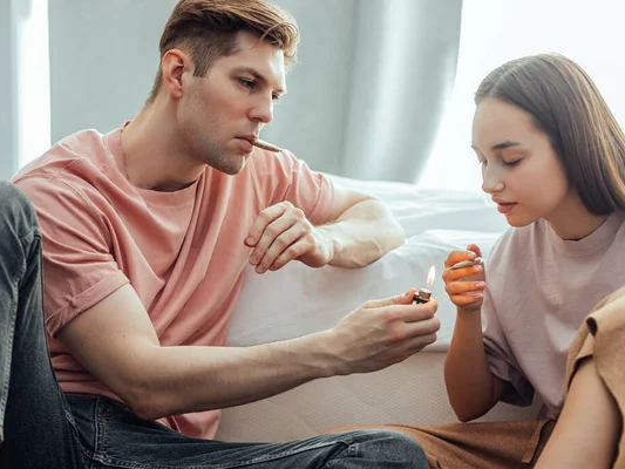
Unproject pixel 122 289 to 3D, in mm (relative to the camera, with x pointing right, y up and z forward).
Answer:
(-272, -78, 1337)

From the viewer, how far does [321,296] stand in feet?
5.54

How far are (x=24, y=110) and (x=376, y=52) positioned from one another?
118 cm

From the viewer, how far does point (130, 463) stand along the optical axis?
1.29 meters

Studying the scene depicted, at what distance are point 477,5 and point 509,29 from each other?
0.14 m

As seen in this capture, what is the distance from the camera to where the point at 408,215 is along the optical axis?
78.9 inches

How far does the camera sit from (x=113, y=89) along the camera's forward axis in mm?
3260

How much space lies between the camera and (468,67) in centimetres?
316

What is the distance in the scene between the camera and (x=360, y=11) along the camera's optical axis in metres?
3.20

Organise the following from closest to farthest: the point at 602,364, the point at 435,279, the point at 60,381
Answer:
the point at 602,364
the point at 60,381
the point at 435,279

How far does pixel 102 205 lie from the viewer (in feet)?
4.74

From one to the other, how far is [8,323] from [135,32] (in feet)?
7.48

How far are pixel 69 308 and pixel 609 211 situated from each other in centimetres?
84

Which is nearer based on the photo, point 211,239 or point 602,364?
point 602,364

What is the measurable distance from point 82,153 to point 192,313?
0.32 meters

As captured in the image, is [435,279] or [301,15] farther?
[301,15]

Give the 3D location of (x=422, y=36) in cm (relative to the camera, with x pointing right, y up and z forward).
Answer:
(37, 66, 314)

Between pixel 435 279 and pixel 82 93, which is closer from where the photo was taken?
pixel 435 279

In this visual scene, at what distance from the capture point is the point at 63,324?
4.30 feet

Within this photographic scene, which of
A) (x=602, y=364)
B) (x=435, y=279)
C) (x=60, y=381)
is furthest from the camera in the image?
(x=435, y=279)

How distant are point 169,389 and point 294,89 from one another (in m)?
2.12

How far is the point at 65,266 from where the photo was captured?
1.32 meters

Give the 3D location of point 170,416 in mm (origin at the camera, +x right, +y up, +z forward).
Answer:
(-226, -291, 1492)
